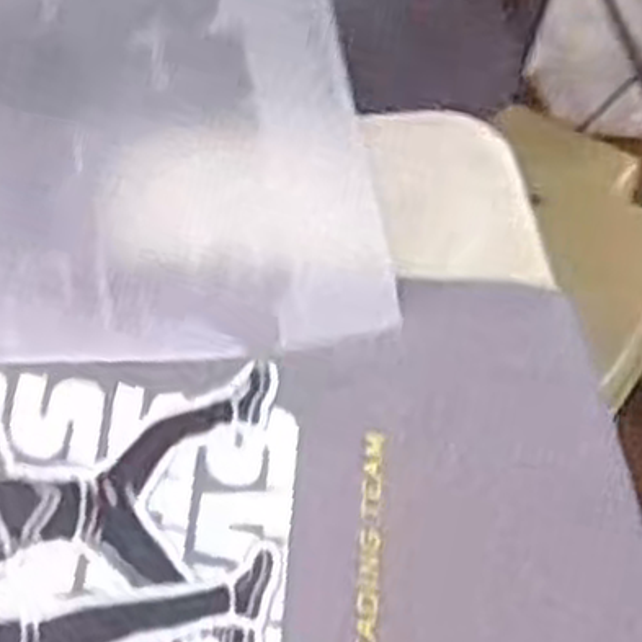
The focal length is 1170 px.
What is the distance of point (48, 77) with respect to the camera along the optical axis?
60.4cm

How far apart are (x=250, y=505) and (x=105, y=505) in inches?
2.76

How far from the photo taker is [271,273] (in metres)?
0.616

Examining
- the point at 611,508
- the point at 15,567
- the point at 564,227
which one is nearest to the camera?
the point at 15,567

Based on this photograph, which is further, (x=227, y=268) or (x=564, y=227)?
(x=564, y=227)

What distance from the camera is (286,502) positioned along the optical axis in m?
0.573

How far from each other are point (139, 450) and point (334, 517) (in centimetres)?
10.0

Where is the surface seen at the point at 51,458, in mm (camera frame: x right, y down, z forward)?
(-132, 68, 567)

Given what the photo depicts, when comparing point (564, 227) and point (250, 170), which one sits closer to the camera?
point (250, 170)

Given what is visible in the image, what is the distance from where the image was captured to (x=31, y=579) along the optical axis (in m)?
0.541

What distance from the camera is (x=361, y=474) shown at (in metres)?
0.589

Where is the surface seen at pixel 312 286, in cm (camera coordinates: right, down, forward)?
(-0.5, -1.8, 61.8)

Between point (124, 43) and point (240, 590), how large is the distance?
284 millimetres

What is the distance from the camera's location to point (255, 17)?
608mm

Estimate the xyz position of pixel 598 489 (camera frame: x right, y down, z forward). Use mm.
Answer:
(135, 83, 603)

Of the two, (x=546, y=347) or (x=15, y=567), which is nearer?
(x=15, y=567)

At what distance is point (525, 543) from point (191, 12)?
1.033ft

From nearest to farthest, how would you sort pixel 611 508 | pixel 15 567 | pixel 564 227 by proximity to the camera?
pixel 15 567 → pixel 611 508 → pixel 564 227

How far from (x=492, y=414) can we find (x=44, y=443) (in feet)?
0.744

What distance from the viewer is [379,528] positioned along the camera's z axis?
0.576 metres

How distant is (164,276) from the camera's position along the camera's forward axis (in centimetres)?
60.8

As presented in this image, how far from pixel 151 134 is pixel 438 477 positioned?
0.750 ft

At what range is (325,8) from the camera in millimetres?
614
